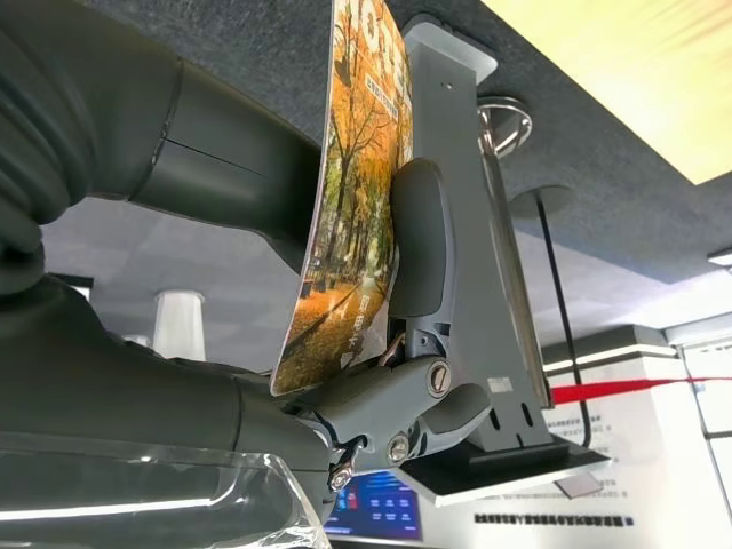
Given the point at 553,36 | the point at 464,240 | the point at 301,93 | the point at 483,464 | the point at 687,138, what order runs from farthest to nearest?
the point at 301,93 > the point at 464,240 > the point at 483,464 > the point at 687,138 > the point at 553,36

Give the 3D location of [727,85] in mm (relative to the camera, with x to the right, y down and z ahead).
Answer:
(253, -133, 333)

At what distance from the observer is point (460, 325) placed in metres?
1.04

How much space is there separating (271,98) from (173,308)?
2174mm

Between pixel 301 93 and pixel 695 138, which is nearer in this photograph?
pixel 695 138

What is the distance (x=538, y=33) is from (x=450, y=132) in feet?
3.20

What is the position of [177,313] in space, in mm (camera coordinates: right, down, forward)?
(-1229, 259, 3266)

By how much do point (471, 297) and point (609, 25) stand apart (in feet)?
2.75

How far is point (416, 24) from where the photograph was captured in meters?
1.21

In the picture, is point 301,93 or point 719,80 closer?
point 719,80

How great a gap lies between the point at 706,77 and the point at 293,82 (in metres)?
1.25

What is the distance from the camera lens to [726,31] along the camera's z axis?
28.7 centimetres

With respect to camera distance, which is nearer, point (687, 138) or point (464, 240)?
point (687, 138)

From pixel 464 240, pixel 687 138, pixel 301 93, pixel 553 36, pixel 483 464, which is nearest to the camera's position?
pixel 553 36

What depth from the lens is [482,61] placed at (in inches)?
53.21

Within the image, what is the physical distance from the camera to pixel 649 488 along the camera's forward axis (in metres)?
5.51

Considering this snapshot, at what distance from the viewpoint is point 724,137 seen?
395 millimetres

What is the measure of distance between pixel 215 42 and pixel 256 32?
115 mm

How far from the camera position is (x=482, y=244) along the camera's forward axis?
1.17 meters

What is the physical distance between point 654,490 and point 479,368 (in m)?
5.88

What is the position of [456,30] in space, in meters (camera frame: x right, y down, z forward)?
(0.242, -0.647, 1.298)

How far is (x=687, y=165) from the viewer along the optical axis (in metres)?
0.43

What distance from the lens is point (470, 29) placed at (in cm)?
129.5
